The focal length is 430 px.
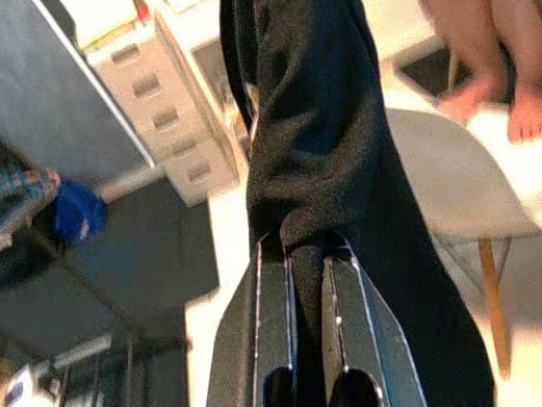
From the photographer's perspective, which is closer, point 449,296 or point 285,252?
point 285,252

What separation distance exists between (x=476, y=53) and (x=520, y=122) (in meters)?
0.20

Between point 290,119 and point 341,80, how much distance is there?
0.02 m

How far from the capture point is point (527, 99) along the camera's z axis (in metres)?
0.95

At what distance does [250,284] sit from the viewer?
78mm

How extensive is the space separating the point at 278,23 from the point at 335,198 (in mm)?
53

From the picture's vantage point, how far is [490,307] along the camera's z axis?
98.3cm

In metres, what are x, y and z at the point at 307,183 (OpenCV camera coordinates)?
(0.008, -0.005, 0.096)

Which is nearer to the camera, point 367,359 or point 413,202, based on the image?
point 367,359

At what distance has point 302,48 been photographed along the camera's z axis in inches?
4.32

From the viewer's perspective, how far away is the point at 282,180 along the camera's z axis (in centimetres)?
9.6

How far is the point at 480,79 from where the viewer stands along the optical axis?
103.9 centimetres

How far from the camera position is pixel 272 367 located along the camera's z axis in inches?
2.54

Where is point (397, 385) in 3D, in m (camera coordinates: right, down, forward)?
(0.019, 0.028, 0.065)

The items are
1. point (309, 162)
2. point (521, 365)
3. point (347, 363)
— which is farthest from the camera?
point (521, 365)

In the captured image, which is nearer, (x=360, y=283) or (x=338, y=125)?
(x=360, y=283)

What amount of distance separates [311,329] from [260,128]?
0.05 m

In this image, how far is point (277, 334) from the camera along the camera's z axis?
2.71 inches

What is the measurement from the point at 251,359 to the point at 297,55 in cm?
7.7

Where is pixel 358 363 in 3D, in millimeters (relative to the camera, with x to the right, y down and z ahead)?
(13, 24, 66)

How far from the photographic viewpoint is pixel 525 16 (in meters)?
0.88

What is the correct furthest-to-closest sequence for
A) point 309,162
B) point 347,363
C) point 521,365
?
1. point 521,365
2. point 309,162
3. point 347,363
